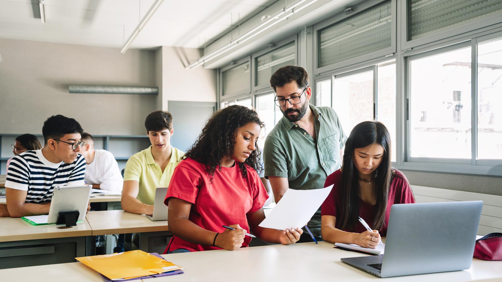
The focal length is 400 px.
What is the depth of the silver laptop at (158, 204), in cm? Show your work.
Endpoints: (157, 187), (157, 220)
True span: about 21.2 cm
Apparent span = 220 - 187 = 33 px
Depth = focal length * true span / apparent span = 400 * 21.2 / 33 = 257.0 cm
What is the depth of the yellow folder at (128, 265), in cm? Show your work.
Endpoints: (75, 258), (181, 268)
True span: about 38.1 cm
Apparent span = sqrt((181 - 75)^2 + (268 - 258)^2) = 106 px
Depth = focal length * true span / apparent span = 400 * 38.1 / 106 = 143.8 cm
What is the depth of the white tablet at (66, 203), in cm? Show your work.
Endpoints: (50, 204), (88, 204)
True span: about 22.5 cm
Apparent span = 88 - 50 = 38 px
Depth = focal length * true span / apparent span = 400 * 22.5 / 38 = 236.8 cm
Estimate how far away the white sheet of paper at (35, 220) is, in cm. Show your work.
Endpoints: (22, 219), (48, 217)
True span: about 16.2 cm
Apparent span = sqrt((48 - 22)^2 + (219 - 217)^2) = 26 px
Depth = focal length * true span / apparent span = 400 * 16.2 / 26 = 249.2 cm
